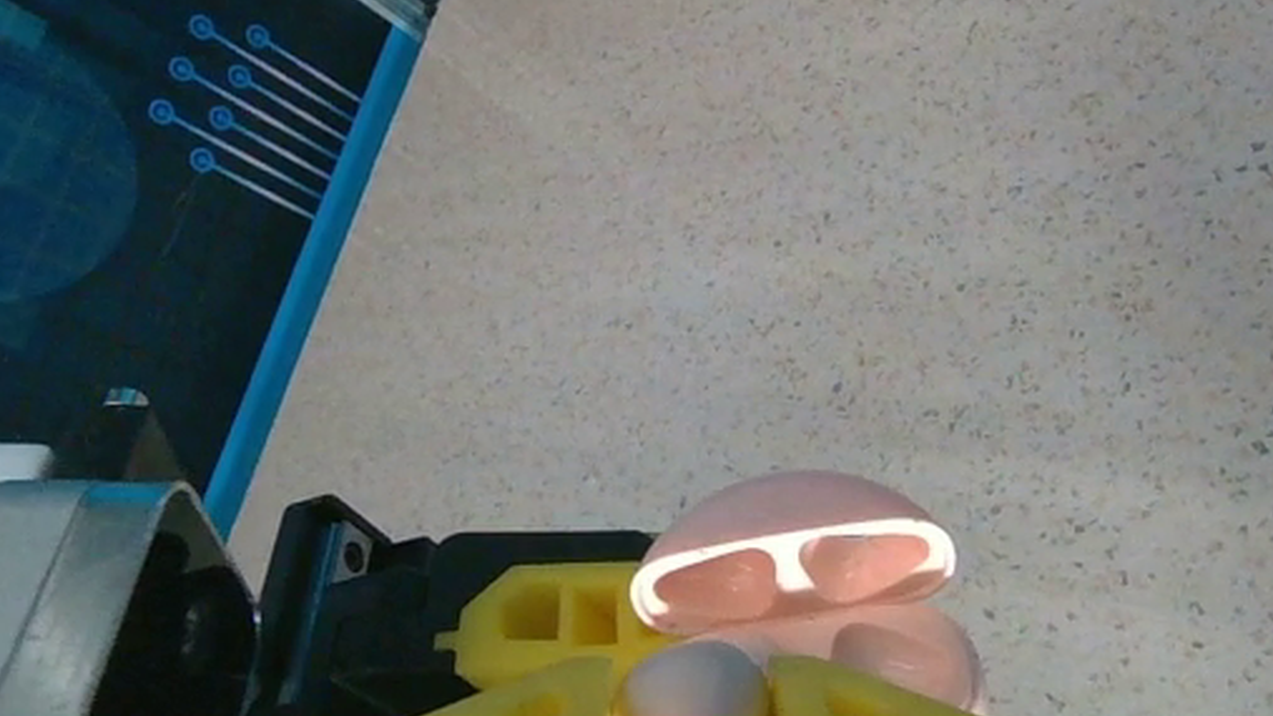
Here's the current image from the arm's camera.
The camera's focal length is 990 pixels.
Q1. Tell me how wide the lid at (x=804, y=543) is.
A1. 2.1 cm

Q2. Before I go further, how long is the lid at (x=804, y=543)?
A2. 4.2 cm

Q3. I'd like the distance from the camera to the lid at (x=804, y=543).
A3. 14.0 cm

